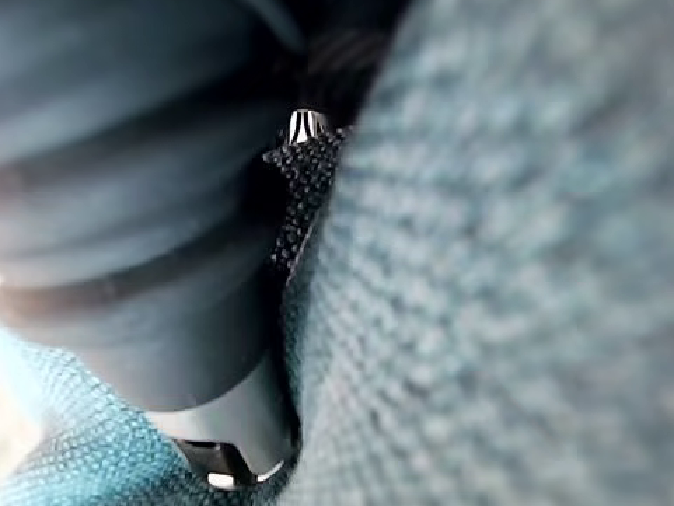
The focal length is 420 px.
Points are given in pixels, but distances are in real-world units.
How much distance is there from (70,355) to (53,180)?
0.037m

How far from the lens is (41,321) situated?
0.192 feet

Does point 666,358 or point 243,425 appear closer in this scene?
point 666,358

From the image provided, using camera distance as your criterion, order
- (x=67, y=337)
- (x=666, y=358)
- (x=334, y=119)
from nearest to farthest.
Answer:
(x=666, y=358) → (x=67, y=337) → (x=334, y=119)

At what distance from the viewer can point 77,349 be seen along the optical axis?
0.062 meters

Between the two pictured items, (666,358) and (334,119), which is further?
(334,119)

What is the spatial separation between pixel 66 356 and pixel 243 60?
60 millimetres

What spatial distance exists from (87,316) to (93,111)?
0.030 m

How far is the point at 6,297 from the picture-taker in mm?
60

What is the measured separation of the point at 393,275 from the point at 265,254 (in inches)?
0.97

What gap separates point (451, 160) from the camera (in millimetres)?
45

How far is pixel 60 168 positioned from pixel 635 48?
0.183ft

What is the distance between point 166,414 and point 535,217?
0.064 m

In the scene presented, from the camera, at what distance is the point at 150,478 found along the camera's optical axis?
0.250 ft

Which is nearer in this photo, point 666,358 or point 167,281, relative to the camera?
point 666,358

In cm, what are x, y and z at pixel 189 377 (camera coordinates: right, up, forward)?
(-2.5, -2.1, 6.9)

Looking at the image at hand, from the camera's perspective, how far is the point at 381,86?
5.5 cm

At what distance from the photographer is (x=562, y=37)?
3.7 cm

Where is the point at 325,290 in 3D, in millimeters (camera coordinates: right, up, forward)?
(-2, -6, 63)

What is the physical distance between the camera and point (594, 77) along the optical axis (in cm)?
3.5

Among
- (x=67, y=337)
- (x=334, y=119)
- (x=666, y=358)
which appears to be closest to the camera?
(x=666, y=358)

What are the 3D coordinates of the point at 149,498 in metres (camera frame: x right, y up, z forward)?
(-0.035, -0.046, 0.075)

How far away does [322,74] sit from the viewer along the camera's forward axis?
0.070 m
